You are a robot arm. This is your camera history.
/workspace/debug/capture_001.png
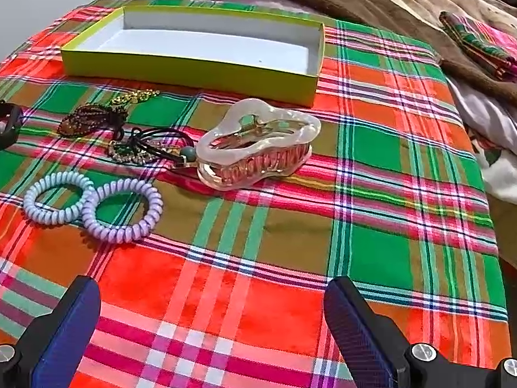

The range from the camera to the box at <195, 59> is thirty centimetres.
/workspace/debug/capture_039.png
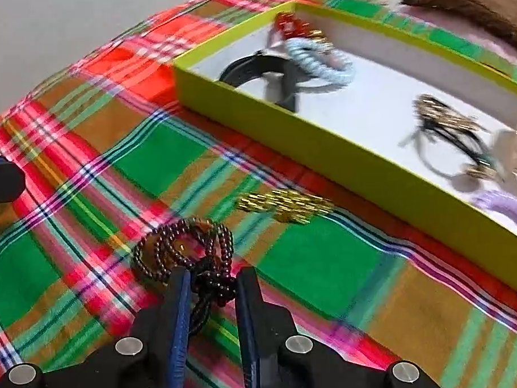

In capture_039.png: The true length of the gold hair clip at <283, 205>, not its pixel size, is four centimetres.
